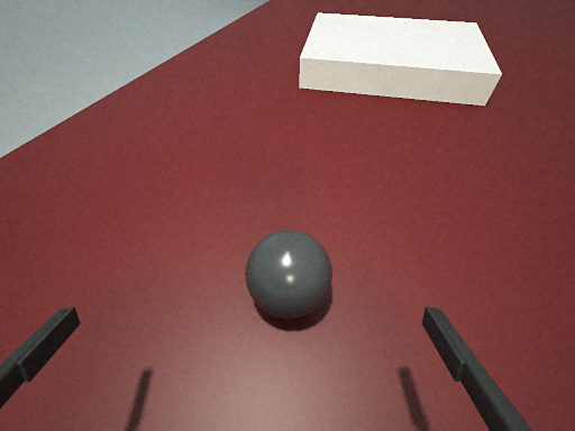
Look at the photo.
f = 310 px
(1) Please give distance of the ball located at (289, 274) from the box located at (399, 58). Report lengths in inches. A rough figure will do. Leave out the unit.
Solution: 9
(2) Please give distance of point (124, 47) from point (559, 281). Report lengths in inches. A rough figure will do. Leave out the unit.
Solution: 89
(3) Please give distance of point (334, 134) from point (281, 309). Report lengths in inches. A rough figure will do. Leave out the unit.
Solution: 6
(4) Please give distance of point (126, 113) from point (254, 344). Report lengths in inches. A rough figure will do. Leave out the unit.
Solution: 9
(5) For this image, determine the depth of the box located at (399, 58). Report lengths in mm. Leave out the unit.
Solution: 258
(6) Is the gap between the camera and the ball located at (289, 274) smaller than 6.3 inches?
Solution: yes
